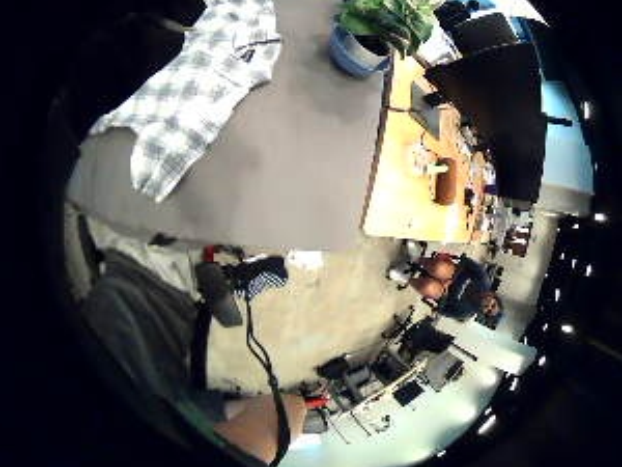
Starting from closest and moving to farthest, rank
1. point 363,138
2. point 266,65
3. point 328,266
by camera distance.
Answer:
point 266,65 < point 363,138 < point 328,266

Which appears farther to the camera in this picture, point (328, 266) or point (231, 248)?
point (328, 266)

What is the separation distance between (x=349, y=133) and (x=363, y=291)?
1599mm

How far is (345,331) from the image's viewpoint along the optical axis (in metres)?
1.686

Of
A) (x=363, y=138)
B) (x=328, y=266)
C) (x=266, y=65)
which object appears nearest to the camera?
(x=266, y=65)

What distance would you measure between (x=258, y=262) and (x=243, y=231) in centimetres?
82.8

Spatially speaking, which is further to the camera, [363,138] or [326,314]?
[326,314]

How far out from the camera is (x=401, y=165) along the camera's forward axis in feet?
1.456

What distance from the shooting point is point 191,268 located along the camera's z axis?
477 mm

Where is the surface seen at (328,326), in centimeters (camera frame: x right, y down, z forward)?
(17.4, 98.0, 156.4)

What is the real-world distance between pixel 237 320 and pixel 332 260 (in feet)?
3.134

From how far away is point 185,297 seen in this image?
0.459 meters

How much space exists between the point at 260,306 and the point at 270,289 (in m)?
0.179

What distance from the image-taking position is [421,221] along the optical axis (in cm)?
56.1

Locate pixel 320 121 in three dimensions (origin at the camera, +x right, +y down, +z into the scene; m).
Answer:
(0.018, -0.229, 0.277)

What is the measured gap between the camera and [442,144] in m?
0.506

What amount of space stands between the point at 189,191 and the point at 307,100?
0.294 m

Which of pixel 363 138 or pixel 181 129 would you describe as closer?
pixel 181 129

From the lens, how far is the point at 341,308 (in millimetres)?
1539

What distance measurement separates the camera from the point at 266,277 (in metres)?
1.057

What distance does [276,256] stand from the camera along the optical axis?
3.857ft

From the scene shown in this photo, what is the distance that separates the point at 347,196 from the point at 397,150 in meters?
0.270

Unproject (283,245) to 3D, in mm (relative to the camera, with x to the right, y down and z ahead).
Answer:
(-59, 27, 340)
